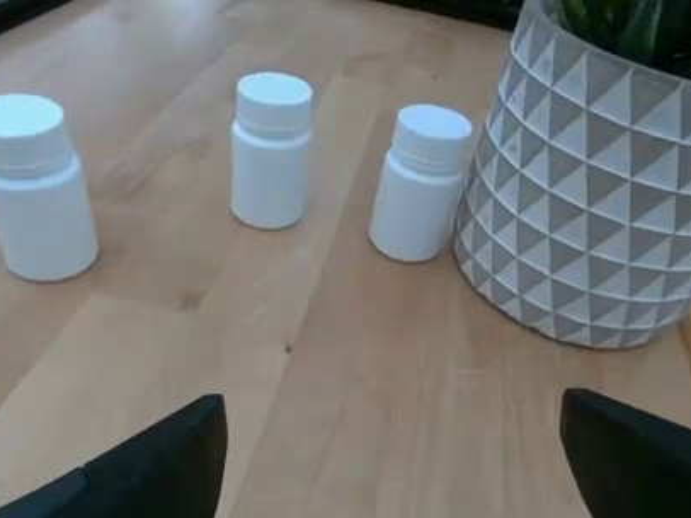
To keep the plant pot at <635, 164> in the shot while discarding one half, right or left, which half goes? left
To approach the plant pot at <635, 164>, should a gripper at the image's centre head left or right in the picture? right
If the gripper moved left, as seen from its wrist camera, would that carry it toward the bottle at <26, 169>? yes
